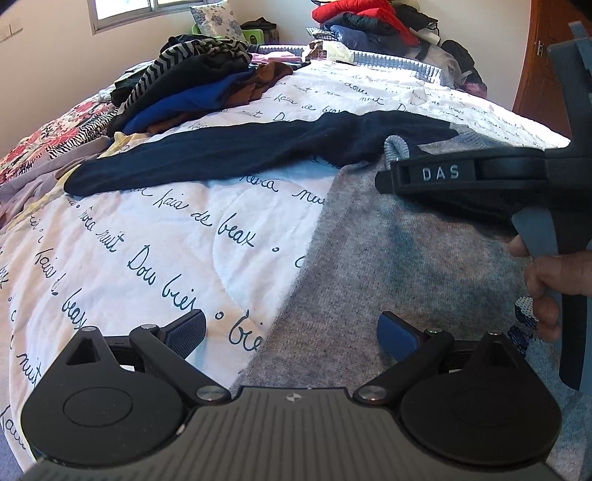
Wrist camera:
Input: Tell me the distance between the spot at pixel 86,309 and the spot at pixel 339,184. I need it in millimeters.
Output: About 239 mm apart.
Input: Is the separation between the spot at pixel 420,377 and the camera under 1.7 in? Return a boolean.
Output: False
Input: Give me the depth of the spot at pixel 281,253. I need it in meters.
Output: Looks like 0.200 m.
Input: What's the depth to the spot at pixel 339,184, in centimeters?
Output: Estimated at 24.2 cm.
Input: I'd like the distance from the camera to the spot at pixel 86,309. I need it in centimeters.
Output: 16.6 cm.
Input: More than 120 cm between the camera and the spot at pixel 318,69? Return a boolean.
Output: False
